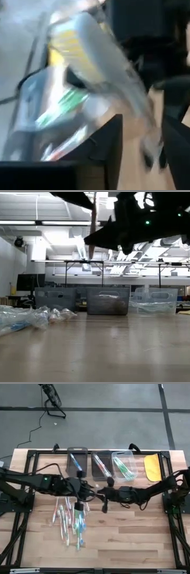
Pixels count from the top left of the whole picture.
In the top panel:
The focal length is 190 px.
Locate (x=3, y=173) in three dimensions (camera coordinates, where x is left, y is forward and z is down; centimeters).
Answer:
(1.7, 3.8, 1.4)

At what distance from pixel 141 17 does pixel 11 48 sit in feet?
10.571

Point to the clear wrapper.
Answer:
(147,136)

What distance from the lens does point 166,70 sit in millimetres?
162

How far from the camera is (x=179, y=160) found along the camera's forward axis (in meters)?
0.076

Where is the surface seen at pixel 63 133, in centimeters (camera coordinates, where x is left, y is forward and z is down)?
(6.5, 42.2, 8.1)

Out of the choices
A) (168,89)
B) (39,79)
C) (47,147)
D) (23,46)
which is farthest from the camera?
(23,46)

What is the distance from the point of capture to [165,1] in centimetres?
12.1

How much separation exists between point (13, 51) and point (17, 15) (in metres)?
0.986

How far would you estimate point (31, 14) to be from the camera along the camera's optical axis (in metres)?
3.284

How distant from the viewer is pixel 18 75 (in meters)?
2.536

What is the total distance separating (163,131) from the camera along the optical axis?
0.097 meters

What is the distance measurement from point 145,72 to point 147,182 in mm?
232

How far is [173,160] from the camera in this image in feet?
0.270

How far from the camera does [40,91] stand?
558 mm

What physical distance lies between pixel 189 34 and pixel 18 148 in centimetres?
45.8

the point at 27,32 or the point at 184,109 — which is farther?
the point at 27,32

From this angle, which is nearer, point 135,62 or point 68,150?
point 135,62
